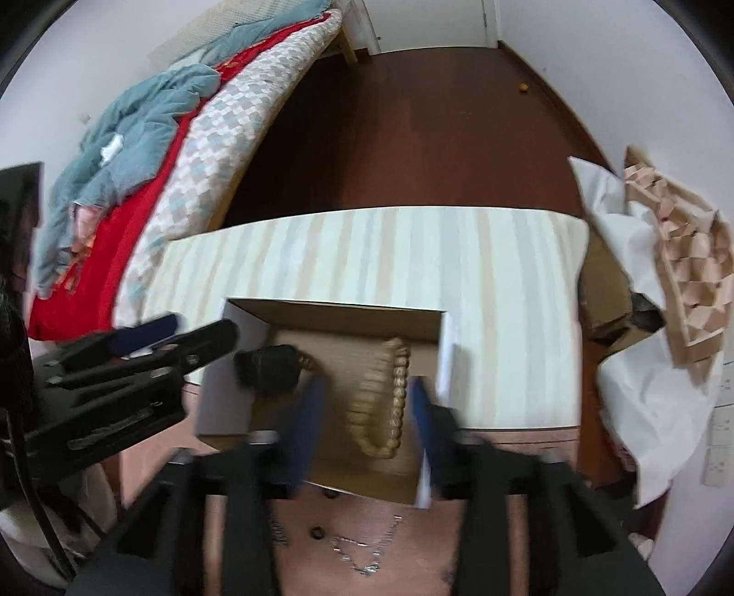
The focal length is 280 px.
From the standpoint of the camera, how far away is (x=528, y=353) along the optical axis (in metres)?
0.207

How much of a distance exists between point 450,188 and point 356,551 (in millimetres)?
921

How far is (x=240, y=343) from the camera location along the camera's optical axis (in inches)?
9.26

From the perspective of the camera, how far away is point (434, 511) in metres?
0.182

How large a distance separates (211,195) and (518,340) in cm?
54.4

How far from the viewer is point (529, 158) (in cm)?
78.7

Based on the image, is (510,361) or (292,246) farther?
(292,246)

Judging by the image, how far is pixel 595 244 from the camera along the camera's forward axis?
0.484m

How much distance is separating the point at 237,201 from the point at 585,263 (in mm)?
1270

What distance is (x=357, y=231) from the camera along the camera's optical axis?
0.291m

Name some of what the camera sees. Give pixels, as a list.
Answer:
- band (307,362)

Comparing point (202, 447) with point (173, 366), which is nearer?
point (173, 366)

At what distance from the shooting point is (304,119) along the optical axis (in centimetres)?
120.4

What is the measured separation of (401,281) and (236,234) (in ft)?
0.774

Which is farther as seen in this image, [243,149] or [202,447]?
[243,149]

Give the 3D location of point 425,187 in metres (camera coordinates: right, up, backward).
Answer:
(0.194, 0.403, -0.842)

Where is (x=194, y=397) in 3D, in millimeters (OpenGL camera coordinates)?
(-200, -100, -276)

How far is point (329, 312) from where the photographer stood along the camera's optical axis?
208 millimetres
